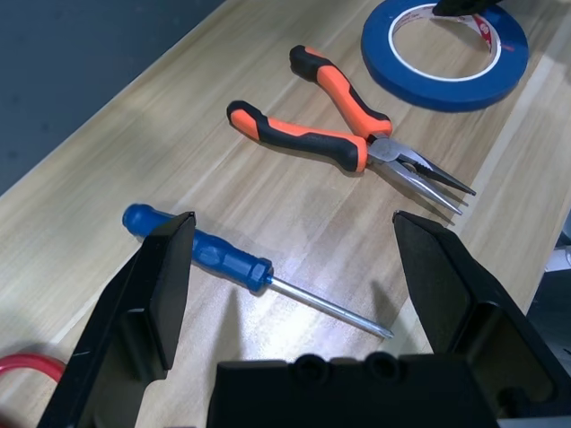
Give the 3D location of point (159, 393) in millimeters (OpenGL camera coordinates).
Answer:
(-69, -98, -191)

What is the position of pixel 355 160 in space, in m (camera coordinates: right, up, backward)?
(0.044, 0.034, -0.223)

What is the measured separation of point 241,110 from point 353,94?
3.14 inches

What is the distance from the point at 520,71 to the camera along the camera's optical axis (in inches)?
10.35

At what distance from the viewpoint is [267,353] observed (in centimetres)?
19.4

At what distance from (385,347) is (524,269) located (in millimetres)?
98

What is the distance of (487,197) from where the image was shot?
0.229 metres

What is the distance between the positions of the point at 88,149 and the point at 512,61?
12.63 inches

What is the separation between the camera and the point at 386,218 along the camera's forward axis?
8.73 inches

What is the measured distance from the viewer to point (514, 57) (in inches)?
10.57

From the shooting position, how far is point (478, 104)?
25.6cm

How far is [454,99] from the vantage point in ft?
0.830

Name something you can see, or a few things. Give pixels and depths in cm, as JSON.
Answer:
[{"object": "screwdriver", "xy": [200, 253], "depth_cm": 19.8}]

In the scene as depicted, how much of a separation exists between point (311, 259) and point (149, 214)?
10.1cm

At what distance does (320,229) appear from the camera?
221 millimetres
